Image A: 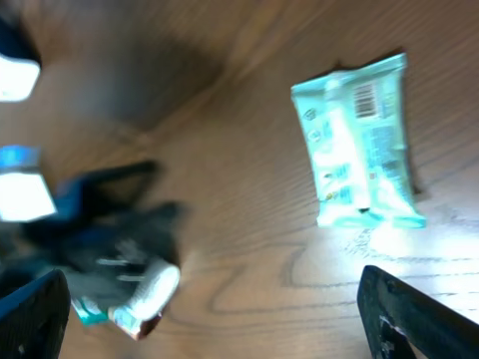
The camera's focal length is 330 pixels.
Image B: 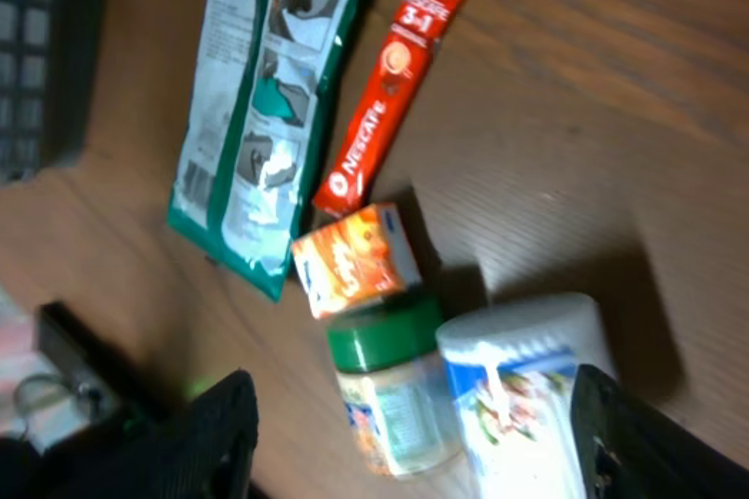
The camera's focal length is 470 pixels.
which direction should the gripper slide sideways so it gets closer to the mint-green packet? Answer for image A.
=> right
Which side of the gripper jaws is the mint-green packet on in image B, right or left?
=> left
